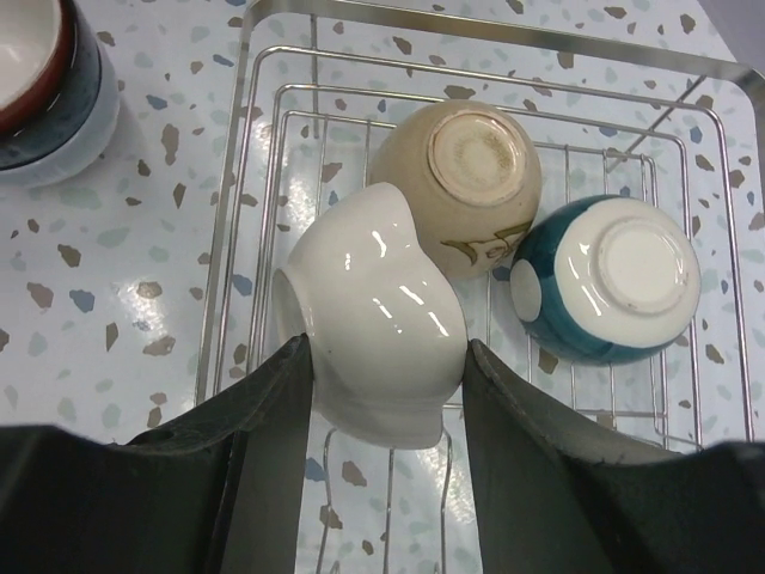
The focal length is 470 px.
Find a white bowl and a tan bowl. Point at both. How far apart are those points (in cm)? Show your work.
White bowl: at (378, 311), depth ≈ 13.8 cm
Tan bowl: at (463, 162), depth ≈ 26.7 cm
Difference in the image plane ≈ 9.2 cm
Depth difference = 26.7 − 13.8 = 12.9 cm
Distance = √(difference in the image plane² + depth difference²) = √(9.2² + 12.9²) = 15.8 cm
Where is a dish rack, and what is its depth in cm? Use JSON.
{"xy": [306, 124], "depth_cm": 35.1}
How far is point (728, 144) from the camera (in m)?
0.40
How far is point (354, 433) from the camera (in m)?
0.16
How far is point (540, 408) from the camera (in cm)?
9.0
